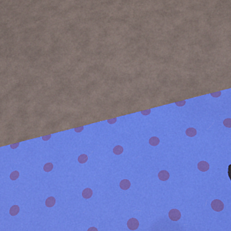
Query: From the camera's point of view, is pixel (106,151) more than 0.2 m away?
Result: Yes
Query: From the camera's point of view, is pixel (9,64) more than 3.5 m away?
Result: No
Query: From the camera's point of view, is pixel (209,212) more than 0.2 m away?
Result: Yes
